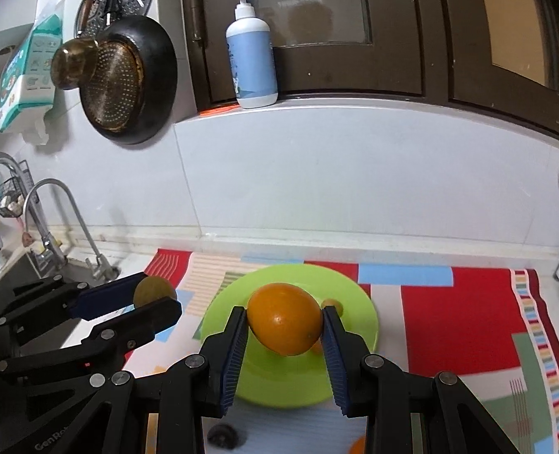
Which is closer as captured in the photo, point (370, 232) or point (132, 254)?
point (370, 232)

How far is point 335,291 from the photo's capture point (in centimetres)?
33.3

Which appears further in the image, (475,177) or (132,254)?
(132,254)

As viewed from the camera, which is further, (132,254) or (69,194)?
(132,254)

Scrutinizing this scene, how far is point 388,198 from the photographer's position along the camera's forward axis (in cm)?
33.1

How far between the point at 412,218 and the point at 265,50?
31.0 centimetres

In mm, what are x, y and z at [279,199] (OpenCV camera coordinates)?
(0, -40, 374)

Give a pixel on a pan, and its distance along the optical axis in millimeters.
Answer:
(127, 80), 269 millimeters

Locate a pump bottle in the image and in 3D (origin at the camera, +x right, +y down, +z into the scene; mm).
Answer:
(253, 64), at (-34, -213, 283)

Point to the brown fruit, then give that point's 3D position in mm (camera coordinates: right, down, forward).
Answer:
(153,290), at (-76, 37, 135)

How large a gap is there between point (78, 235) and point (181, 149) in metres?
0.484

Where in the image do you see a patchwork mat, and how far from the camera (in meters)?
(458, 324), 0.261 meters

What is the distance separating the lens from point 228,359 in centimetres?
7.8

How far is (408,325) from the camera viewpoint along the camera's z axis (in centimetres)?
28.2

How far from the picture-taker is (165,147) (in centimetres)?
36.8

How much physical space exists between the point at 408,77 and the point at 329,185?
0.677 ft

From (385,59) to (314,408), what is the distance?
1.473ft

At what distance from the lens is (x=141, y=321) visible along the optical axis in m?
0.107

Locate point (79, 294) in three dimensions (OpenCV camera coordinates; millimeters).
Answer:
(-120, 37, 114)

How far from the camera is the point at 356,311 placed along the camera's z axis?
0.298m

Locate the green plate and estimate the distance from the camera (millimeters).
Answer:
[359, 312], 295 millimeters

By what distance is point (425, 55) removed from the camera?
26.0 cm
